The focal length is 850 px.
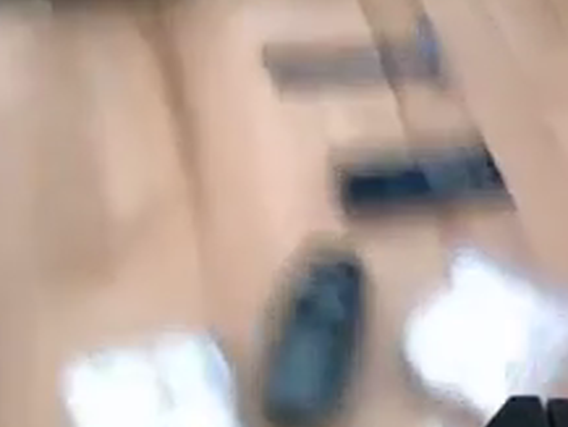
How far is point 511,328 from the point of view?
421 millimetres

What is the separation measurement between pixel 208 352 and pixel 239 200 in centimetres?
10.8

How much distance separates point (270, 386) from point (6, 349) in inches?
6.12

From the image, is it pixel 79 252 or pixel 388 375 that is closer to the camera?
pixel 388 375

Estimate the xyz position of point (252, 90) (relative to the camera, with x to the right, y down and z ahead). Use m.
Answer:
(-0.018, -0.080, 0.583)

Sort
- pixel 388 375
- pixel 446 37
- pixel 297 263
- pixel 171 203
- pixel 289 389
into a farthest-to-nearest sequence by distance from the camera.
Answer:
pixel 446 37 > pixel 171 203 > pixel 297 263 > pixel 388 375 > pixel 289 389

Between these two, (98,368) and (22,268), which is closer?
(98,368)

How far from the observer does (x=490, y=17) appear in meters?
0.611

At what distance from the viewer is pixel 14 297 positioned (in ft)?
1.630

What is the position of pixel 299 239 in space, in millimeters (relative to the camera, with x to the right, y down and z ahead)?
(10, 16, 501)

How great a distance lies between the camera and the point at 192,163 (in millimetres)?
547

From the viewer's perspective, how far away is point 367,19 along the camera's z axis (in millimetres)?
619

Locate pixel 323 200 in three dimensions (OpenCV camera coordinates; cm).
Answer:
(2.5, -0.7, 51.8)

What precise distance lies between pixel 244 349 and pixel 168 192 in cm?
12.1

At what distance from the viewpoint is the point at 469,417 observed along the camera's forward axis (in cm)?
41.2

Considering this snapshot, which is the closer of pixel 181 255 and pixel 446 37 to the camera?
pixel 181 255

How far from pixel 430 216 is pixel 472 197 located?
29 mm

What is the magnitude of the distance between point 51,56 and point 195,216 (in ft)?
0.578

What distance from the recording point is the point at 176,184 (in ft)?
1.763

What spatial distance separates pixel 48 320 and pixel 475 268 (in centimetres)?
23.0

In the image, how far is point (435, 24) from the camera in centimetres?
61.1

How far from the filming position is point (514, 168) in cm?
51.9

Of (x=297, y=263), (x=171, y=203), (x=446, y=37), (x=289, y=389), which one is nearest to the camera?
(x=289, y=389)
